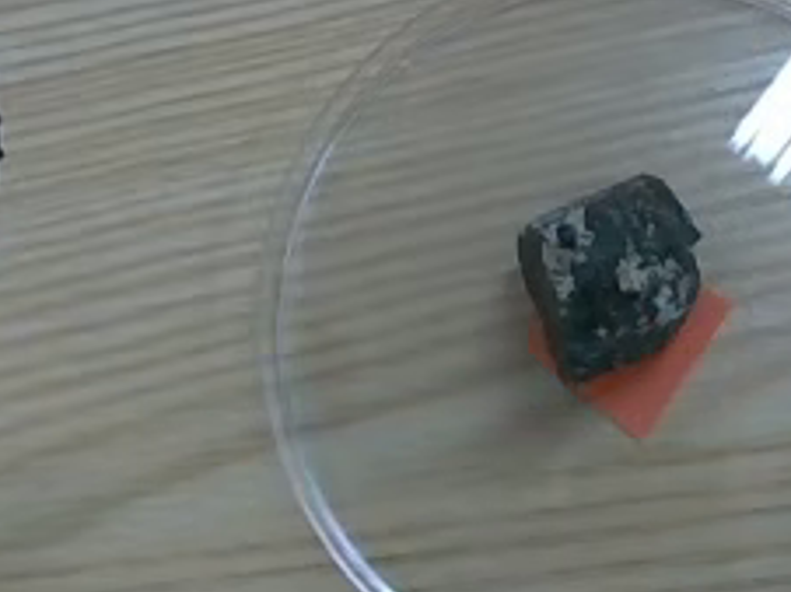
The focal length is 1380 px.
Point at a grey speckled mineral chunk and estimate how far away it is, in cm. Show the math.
Location: (607, 264)
Endpoints: (589, 197), (648, 355)
Apparent span = √((648 − 589)² + (355 − 197)²) = 169 px
Real span ≈ 2.0 cm
Distance = focal length × real span / apparent span = 1380 × 2.0 / 169 = 16.3 cm
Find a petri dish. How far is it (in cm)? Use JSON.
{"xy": [691, 565], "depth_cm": 16.6}
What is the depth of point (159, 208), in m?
0.188
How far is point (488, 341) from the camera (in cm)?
17.7
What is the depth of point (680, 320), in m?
0.166
